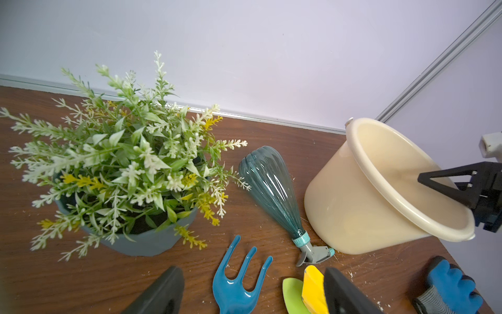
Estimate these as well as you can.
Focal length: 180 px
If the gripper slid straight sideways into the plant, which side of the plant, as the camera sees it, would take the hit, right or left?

Right

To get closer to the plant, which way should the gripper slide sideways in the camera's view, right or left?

Left

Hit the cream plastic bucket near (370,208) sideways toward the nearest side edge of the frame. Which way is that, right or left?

Right

